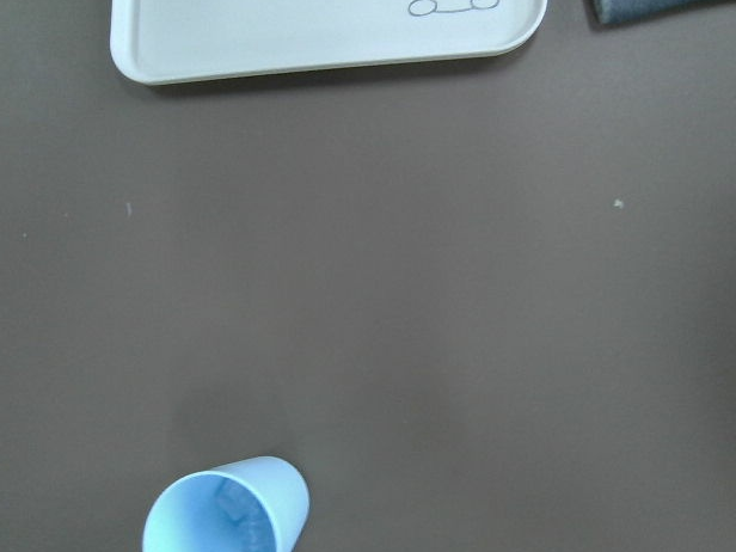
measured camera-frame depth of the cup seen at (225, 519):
352mm.
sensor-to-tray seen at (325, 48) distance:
383mm.
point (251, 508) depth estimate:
359mm.
